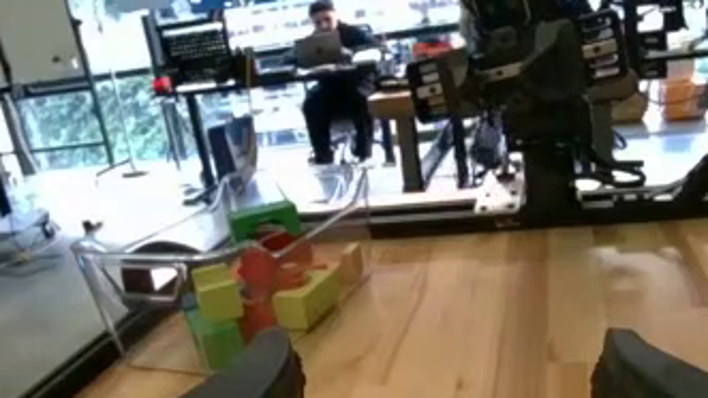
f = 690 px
Query: Checking: how far is the spot at pixel 482,351 from my camera right now? I need it in meters. A rough figure will do.
Result: 0.5
Query: Report the depth value at the spot at pixel 354,105. I need it in meters. A rough figure will do.
Result: 4.2
Query: The spot at pixel 533,114 — depth? I need it in meters. A rough figure will do.
Result: 0.7
Query: Measure how far the spot at pixel 482,351 and the spot at pixel 13,349 are from each other. I need it in meters. A rough figure will do.
Result: 2.7
Query: Can you tell how far the spot at pixel 159,9 is from the camera? I need it in meters. A rough figure will do.
Result: 4.5
Query: How far is the spot at pixel 332,69 from the spot at pixel 437,58? I need it in meters. A rough figure will do.
Result: 3.6
Query: Tell me the distance from the viewpoint to the spot at pixel 437,58. I need it in meters. A rough figure will do.
Result: 0.6
Query: Can you tell me whether the spot at pixel 13,349 or the spot at pixel 332,69 is closer to the camera?
Result: spot at pixel 13,349
